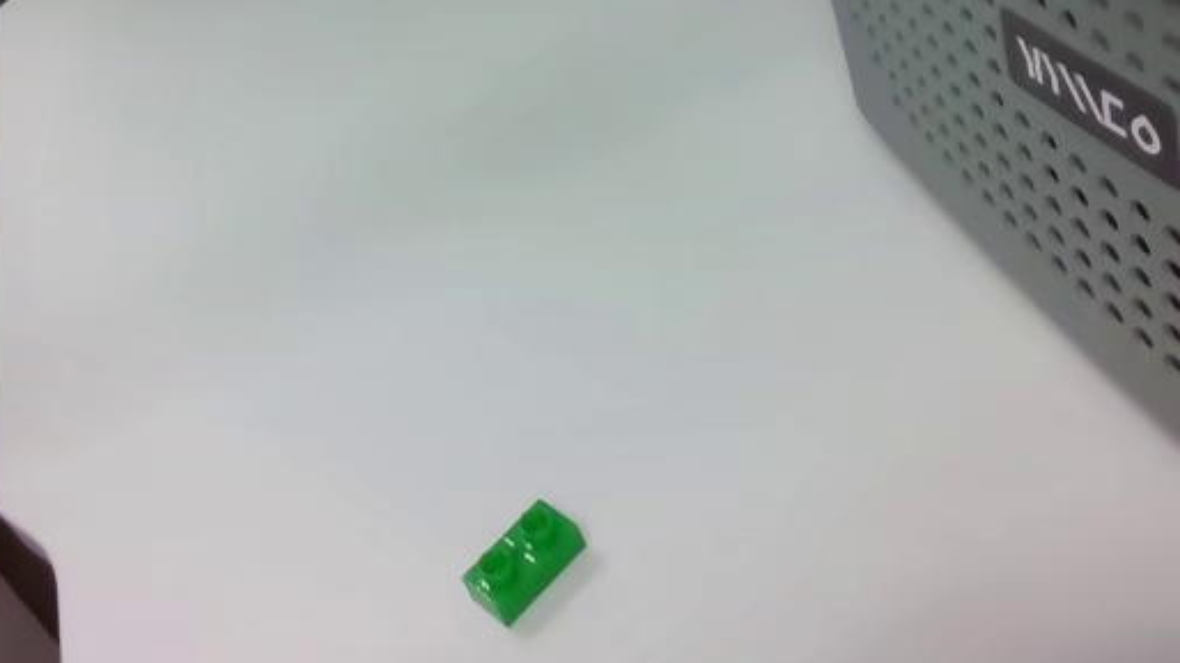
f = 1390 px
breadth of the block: 1.9 cm
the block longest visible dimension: 3.4 cm
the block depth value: 37.6 cm
